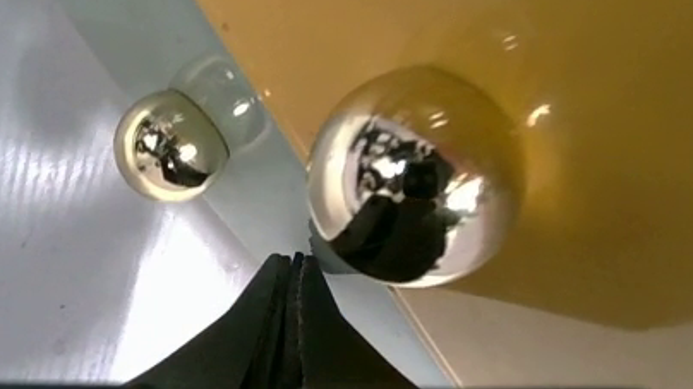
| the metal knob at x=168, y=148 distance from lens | 5.0 inches. |
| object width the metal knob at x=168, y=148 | 0.8 inches. |
